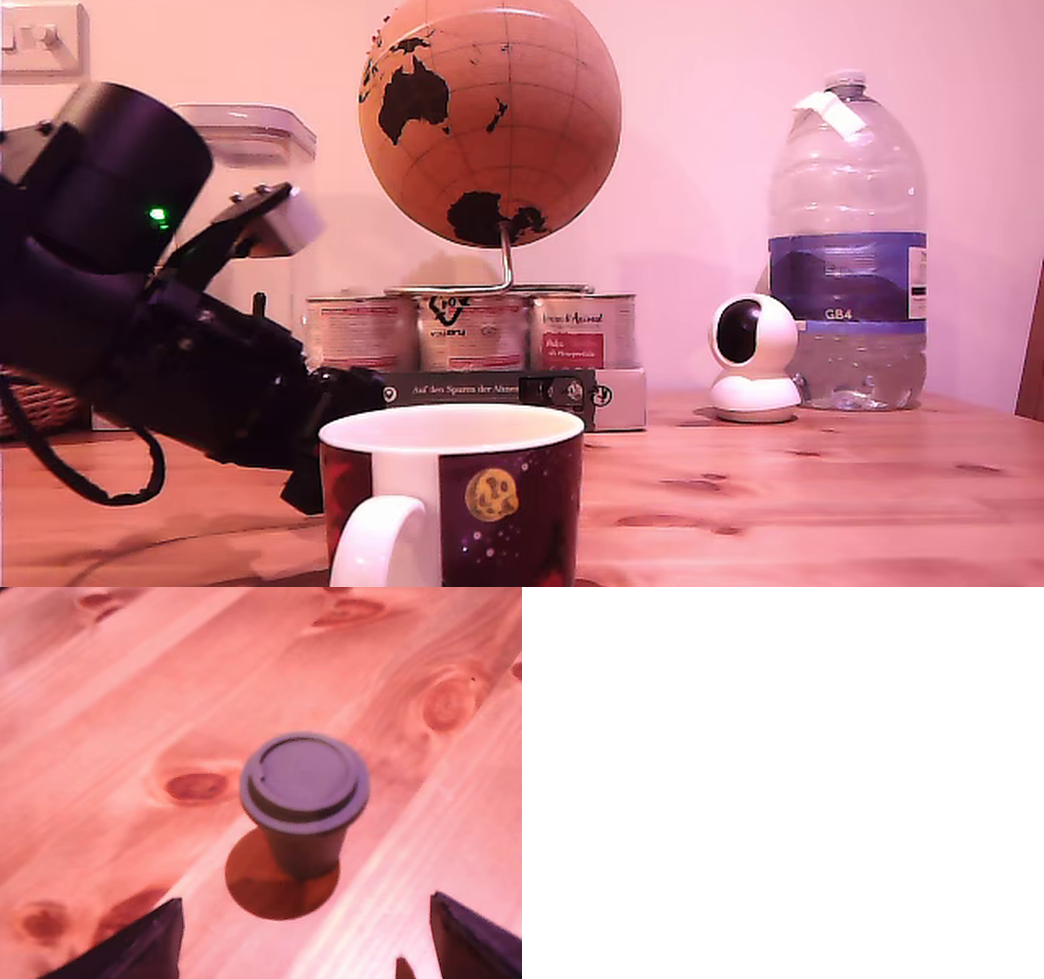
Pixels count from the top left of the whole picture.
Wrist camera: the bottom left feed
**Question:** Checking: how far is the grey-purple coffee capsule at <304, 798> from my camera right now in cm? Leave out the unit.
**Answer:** 13.5

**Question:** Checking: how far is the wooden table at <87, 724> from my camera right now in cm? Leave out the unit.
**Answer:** 22.2

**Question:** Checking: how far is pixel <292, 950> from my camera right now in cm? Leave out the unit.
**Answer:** 15.2

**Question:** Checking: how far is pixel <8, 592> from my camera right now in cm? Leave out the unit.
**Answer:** 29.5

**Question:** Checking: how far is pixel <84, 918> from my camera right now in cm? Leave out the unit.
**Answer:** 16.4

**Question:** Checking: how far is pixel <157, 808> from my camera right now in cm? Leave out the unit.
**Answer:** 19.0

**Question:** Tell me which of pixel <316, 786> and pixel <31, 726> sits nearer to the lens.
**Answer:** pixel <316, 786>

